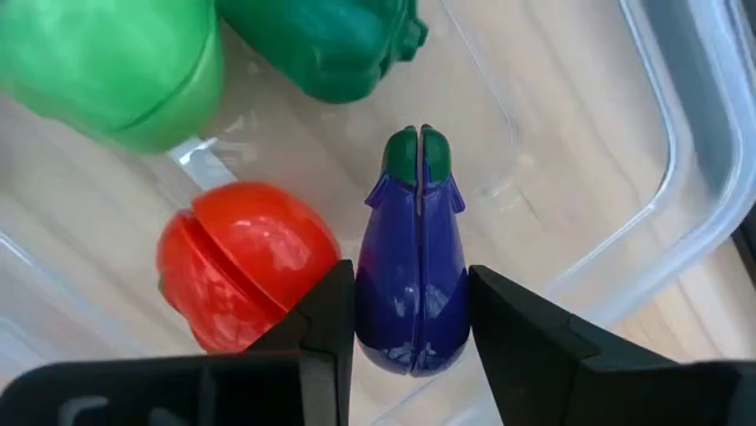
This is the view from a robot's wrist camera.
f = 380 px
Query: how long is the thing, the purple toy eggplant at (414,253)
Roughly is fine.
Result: 7 centimeters end to end.
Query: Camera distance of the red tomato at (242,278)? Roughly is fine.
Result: The depth is 10 centimeters.
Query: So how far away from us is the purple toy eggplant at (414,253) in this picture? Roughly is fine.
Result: Its depth is about 10 centimeters.
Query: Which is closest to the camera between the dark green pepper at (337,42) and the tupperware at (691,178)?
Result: The dark green pepper.
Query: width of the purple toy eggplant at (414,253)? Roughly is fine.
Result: 3 centimeters
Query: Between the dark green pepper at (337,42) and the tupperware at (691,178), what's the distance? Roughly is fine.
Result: Approximately 18 centimeters.
